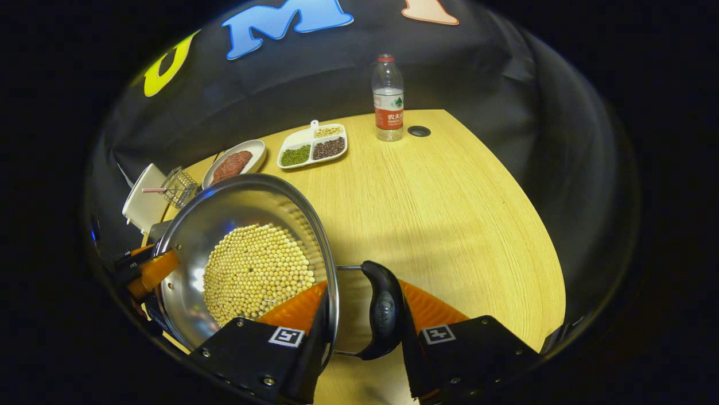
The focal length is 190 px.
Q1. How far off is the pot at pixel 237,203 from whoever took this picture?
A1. 0.202 meters

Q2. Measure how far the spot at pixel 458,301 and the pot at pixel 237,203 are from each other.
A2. 0.308 meters

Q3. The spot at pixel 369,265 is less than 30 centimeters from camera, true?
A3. yes

